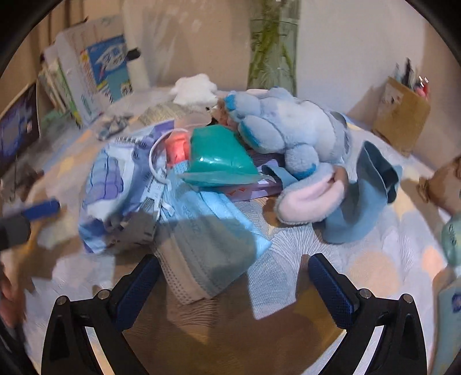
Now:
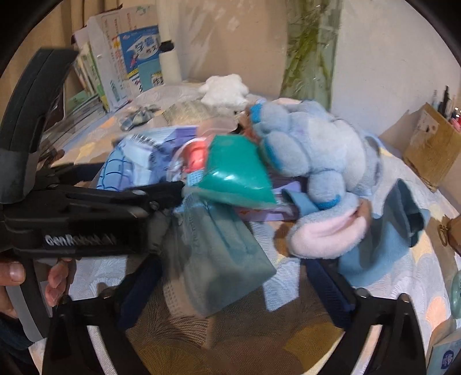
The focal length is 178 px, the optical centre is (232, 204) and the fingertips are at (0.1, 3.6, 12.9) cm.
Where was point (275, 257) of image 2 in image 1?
[266, 228]
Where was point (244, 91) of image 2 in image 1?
[213, 88]
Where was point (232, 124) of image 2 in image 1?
[207, 118]
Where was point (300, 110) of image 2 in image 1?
[269, 96]
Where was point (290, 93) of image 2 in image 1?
[257, 85]
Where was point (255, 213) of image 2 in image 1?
[241, 193]
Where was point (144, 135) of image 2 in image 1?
[125, 136]
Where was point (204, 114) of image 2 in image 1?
[179, 112]
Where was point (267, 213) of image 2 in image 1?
[252, 190]
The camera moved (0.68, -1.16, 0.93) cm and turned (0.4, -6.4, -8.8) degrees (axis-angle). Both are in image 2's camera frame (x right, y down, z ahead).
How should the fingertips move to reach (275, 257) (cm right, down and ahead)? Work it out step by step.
In image 1: (266, 228)
Lens distortion: too large to triangulate
Estimated depth ≈ 11.1 cm
Right of the camera ≈ 2.8 cm
Down from the camera ≈ 3.4 cm
Offset = (right, down, depth) - fingertips = (2.8, 3.4, 11.1) - (0.1, 3.6, 12.9) = (2.7, -0.2, -1.8) cm
Would closing now pinch that exact spot? maybe
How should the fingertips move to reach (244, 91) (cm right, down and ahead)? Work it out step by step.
In image 1: (213, 88)
Lens distortion: too large to triangulate
Estimated depth ≈ 24.3 cm
Right of the camera ≈ 2.0 cm
Down from the camera ≈ -18.2 cm
Offset = (right, down, depth) - fingertips = (2.0, -18.2, 24.3) - (0.1, 3.6, 12.9) = (1.9, -21.8, 11.4) cm
Would closing now pinch that exact spot? no
